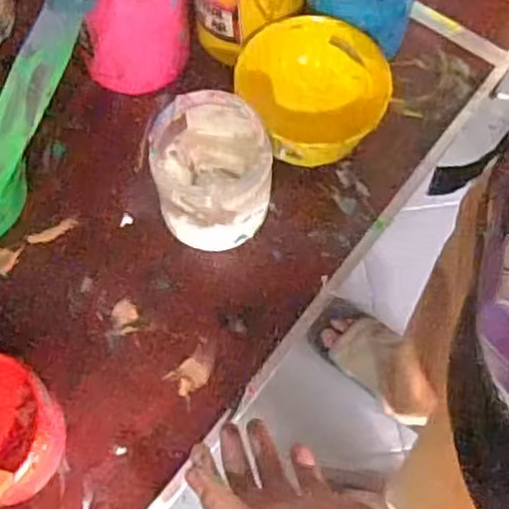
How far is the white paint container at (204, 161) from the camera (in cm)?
51.6
